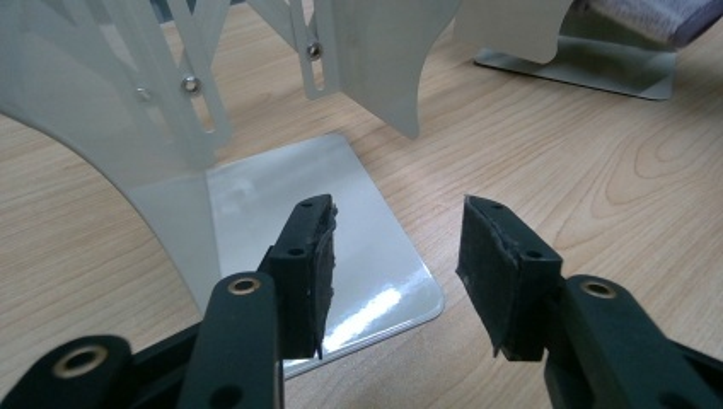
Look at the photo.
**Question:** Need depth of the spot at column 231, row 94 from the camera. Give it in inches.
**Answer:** 11.1 inches

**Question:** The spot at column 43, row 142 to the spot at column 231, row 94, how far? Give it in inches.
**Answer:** 5.0 inches

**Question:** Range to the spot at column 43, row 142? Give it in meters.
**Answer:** 0.247 meters

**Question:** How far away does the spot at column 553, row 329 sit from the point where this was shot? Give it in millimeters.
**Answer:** 71 millimeters

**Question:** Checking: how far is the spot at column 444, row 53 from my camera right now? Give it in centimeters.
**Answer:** 31.7 centimeters

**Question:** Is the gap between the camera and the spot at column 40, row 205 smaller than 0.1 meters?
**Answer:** no

